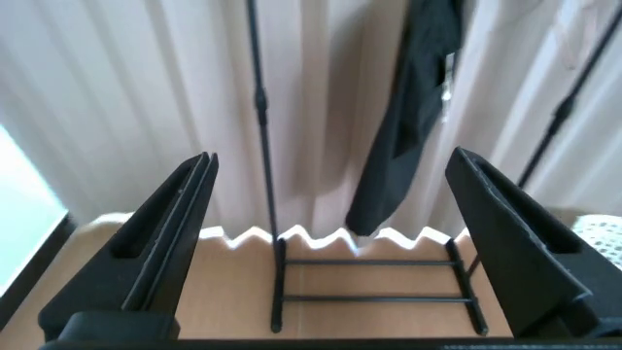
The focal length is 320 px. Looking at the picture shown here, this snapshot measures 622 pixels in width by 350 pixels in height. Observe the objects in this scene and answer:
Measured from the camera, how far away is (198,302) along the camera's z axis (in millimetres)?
1283

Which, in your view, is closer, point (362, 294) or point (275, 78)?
point (275, 78)

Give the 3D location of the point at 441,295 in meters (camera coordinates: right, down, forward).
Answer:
(0.544, 0.487, 1.290)

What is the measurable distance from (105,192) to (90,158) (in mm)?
204

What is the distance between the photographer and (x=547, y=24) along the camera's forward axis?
32.84 inches

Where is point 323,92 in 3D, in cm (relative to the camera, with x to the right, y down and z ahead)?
(4.6, -26.2, 100.1)

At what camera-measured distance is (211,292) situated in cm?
131.5

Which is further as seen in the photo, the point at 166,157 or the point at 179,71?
the point at 166,157

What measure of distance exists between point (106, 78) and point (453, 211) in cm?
140.6

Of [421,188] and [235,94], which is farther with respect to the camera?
[421,188]

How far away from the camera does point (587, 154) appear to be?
3.759 feet

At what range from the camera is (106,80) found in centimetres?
98.4

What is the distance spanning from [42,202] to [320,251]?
4.100 ft

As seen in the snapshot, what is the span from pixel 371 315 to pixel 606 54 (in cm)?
111.8

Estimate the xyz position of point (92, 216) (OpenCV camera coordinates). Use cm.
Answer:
(-103.4, 19.3, 151.0)

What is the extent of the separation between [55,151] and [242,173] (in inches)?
28.37

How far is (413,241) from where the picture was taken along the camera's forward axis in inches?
59.10

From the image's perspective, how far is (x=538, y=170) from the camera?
1.198m

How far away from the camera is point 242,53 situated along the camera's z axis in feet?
2.987

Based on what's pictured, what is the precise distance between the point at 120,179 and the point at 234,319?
0.739m

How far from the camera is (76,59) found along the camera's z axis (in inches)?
36.86
